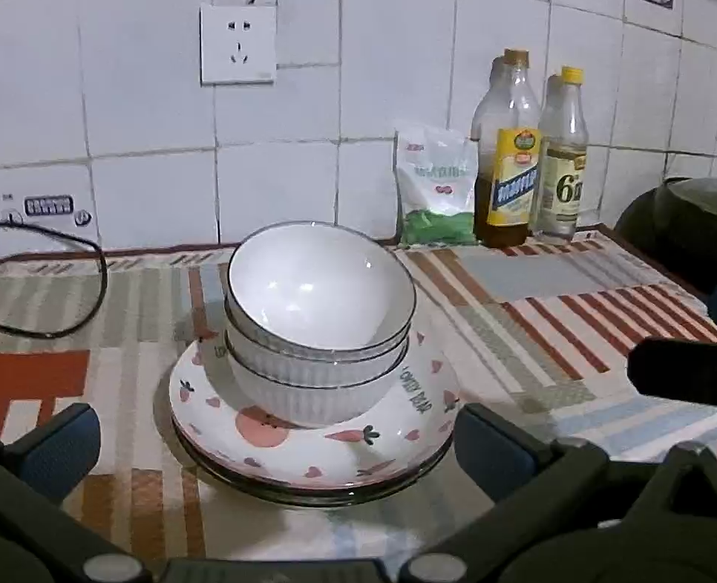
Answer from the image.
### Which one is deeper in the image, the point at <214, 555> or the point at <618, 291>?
the point at <618, 291>

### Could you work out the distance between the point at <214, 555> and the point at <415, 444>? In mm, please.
142 mm

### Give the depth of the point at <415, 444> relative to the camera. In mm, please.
346 mm

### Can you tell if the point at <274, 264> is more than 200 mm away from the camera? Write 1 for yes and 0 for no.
1

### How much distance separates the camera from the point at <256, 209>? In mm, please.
668 mm

